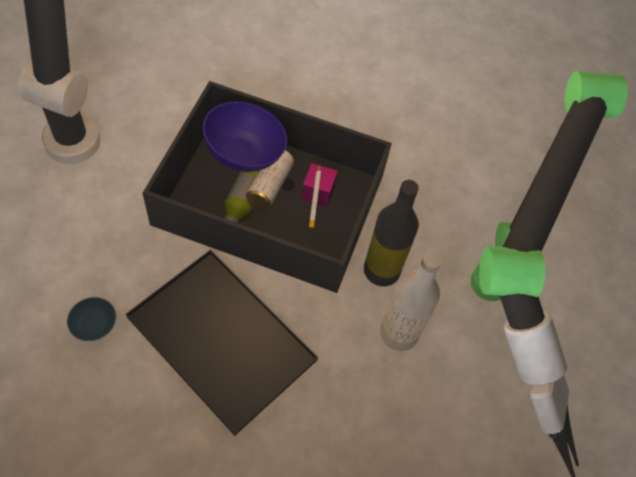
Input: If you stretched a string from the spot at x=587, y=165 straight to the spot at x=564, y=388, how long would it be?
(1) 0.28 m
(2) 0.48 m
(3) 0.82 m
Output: (3)
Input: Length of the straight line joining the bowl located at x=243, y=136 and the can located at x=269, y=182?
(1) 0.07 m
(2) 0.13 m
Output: (2)
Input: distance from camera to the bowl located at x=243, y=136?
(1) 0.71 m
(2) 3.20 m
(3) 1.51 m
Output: (3)
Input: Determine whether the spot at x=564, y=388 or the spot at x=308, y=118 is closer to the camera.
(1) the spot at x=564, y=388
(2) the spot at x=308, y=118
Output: (1)
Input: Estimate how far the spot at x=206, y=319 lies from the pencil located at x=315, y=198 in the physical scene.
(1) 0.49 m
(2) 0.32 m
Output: (2)
